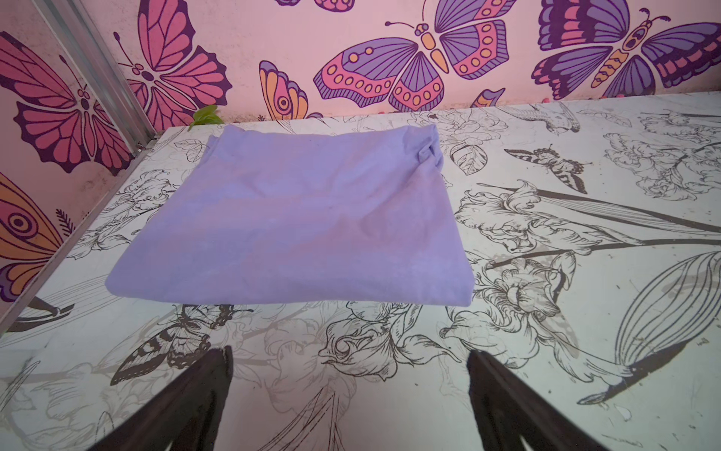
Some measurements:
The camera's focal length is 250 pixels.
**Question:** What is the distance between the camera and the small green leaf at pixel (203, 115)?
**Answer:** 400mm

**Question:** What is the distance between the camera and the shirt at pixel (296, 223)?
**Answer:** 214mm

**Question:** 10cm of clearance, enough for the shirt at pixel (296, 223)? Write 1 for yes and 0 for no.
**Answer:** 0

